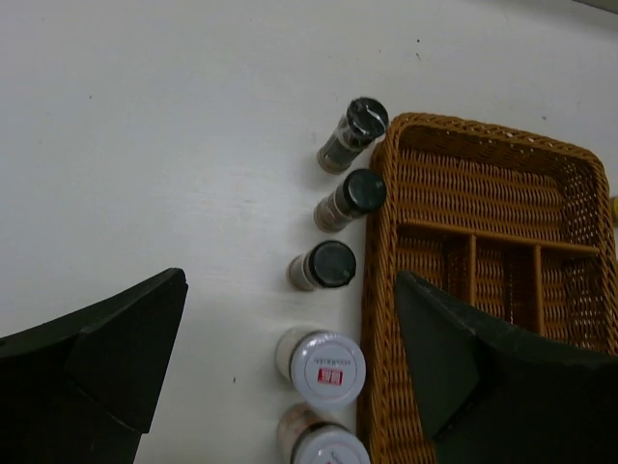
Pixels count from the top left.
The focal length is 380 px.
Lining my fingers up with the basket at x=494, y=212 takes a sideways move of 24.7 cm to the right.
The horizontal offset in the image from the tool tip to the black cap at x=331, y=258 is 2.9 cm to the right.
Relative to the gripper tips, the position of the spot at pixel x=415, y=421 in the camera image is lower.
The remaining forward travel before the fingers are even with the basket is 24.5 cm.
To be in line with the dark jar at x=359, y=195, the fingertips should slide 5.4 cm to the right.
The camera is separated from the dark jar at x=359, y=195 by 32.7 cm.
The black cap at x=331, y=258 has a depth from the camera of 31.1 cm.
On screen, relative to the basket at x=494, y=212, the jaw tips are lower.
